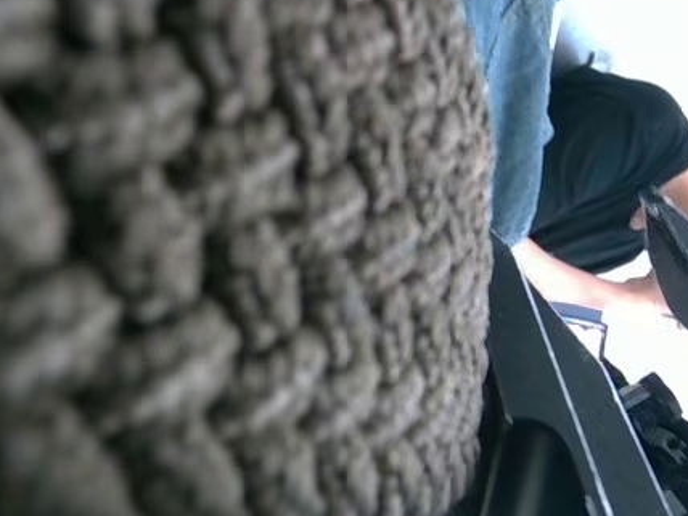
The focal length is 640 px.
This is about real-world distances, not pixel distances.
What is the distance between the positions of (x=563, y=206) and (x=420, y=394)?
0.894 meters

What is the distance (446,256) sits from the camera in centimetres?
6.1

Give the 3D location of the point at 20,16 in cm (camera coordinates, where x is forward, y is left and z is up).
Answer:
(3.8, 2.0, 1.5)

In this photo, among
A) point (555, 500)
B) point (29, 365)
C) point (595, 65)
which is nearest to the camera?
point (29, 365)

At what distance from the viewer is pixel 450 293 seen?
2.43 inches

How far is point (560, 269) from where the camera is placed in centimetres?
81.9

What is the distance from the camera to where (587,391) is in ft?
0.221

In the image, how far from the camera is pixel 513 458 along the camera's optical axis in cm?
6.4

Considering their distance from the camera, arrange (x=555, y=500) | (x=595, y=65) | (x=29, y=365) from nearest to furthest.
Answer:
1. (x=29, y=365)
2. (x=555, y=500)
3. (x=595, y=65)

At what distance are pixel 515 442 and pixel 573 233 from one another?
929 millimetres

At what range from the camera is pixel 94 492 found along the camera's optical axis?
4.4 cm

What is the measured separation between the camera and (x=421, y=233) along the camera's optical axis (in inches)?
2.31

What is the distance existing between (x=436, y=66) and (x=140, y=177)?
3.1 centimetres

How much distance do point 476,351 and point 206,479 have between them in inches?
1.20

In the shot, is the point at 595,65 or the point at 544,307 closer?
the point at 544,307

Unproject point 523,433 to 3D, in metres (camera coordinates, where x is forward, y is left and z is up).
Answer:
(0.063, -0.017, -0.017)

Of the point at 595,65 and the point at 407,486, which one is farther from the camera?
the point at 595,65

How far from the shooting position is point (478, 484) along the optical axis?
6.7 cm

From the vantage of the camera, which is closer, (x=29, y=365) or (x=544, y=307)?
(x=29, y=365)

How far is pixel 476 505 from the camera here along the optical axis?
0.222 ft

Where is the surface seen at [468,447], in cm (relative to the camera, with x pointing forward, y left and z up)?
(6.6, -1.3, -1.9)
